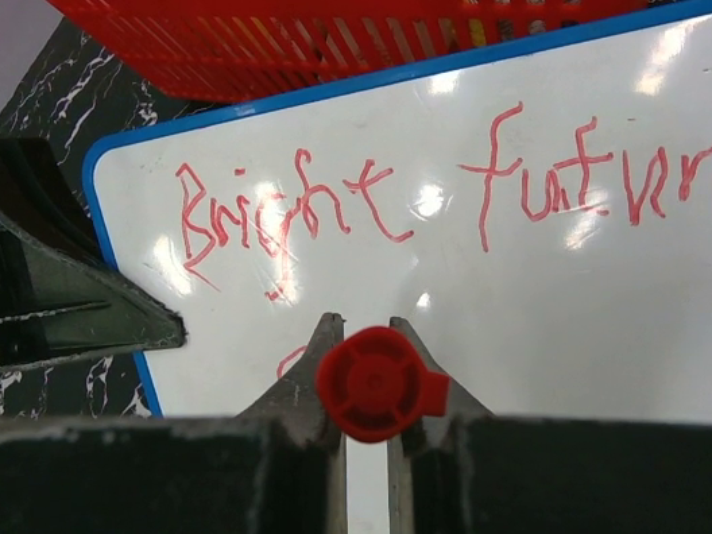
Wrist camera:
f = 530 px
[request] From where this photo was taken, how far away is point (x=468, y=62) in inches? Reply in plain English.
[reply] In camera coordinates, point (x=468, y=62) has a depth of 7.3 inches.
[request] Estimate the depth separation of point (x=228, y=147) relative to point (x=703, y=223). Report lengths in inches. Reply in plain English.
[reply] The extra depth of point (x=228, y=147) over point (x=703, y=223) is 2.0 inches.
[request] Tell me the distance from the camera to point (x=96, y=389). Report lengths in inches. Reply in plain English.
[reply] Point (x=96, y=389) is at a depth of 15.2 inches.
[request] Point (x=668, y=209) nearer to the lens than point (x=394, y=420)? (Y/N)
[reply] N
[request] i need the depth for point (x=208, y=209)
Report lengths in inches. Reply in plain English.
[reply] The scene depth at point (x=208, y=209) is 9.1 inches.
